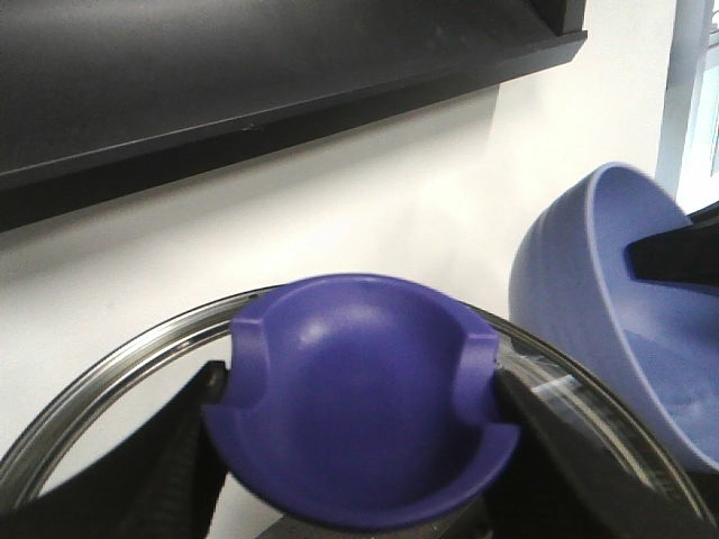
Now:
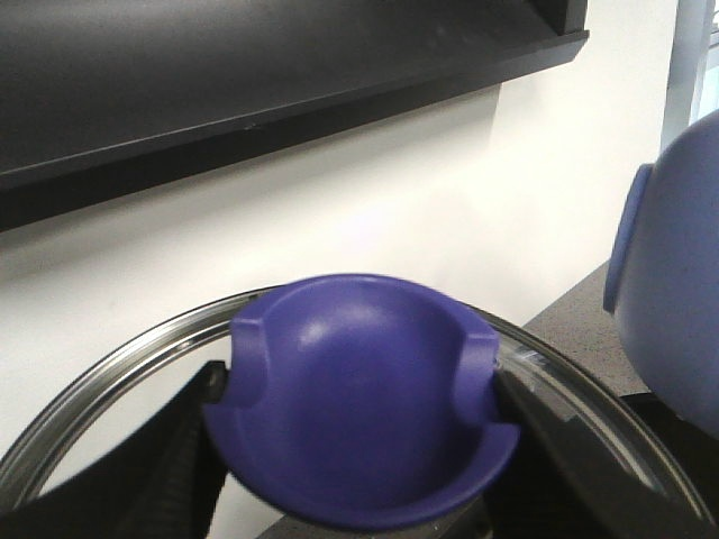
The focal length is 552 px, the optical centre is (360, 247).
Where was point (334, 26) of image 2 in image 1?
[332, 26]
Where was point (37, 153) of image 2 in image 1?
[36, 153]
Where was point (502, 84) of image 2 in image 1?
[501, 85]
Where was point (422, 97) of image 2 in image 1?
[421, 97]
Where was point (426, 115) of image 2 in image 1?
[425, 115]
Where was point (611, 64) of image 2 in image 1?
[610, 64]
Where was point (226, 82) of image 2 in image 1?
[225, 82]
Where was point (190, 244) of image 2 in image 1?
[189, 244]
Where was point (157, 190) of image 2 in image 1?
[156, 190]
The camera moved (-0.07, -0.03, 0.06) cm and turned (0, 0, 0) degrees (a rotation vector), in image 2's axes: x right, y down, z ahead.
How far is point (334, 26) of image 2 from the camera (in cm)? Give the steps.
Same point in image 1: (332, 26)
Lens distortion: small
Corrected for the turn = (332, 26) rotated by (0, 0, 0) degrees = (332, 26)
Parallax in x = 332 − 334 = -2 px, too small to triangulate
Estimated depth ≈ 31.2 cm
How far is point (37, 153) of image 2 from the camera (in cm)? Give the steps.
Same point in image 1: (36, 153)
Lens distortion: small
Corrected for the turn = (36, 153) rotated by (0, 0, 0) degrees = (36, 153)
Parallax in x = 36 − 37 = -1 px, too small to triangulate
Estimated depth ≈ 20.9 cm
